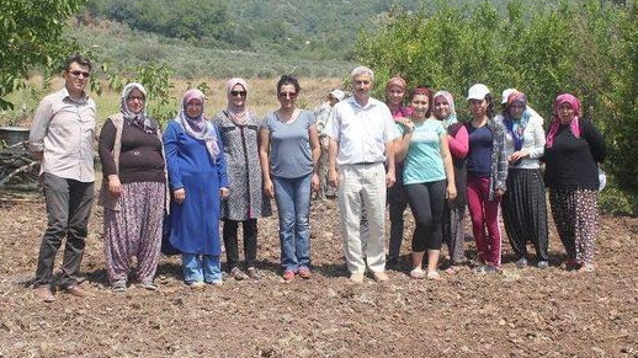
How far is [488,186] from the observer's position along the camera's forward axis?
6.68 meters

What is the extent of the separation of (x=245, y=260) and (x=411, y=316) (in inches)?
59.0

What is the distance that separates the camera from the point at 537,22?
1217 cm

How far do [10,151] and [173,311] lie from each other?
6.07 metres

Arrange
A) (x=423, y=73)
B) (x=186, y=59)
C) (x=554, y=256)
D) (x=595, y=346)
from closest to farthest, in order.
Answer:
(x=595, y=346), (x=554, y=256), (x=423, y=73), (x=186, y=59)

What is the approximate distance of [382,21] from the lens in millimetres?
15762

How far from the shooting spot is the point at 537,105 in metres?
11.9

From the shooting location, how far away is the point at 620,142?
973 centimetres

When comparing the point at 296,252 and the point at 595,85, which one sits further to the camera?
the point at 595,85

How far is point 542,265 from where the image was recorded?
696cm

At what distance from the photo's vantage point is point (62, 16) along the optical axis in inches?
403

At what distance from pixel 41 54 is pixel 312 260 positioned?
15.4 feet

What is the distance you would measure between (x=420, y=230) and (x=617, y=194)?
377 cm

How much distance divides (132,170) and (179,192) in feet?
1.17

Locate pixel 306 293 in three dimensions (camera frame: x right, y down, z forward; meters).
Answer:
(-0.09, 0.82, 6.20)

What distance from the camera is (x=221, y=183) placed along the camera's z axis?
626cm

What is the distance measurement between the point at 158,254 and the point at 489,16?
333 inches

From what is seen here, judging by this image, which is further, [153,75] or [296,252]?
[153,75]

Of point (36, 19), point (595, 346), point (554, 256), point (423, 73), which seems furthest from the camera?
point (423, 73)

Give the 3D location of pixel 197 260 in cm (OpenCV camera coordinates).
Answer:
(-89, 60, 638)

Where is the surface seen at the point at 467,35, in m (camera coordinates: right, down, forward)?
(2.17, -2.11, 12.67)

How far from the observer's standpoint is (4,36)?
9.51 meters

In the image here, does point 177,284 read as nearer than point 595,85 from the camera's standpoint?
Yes
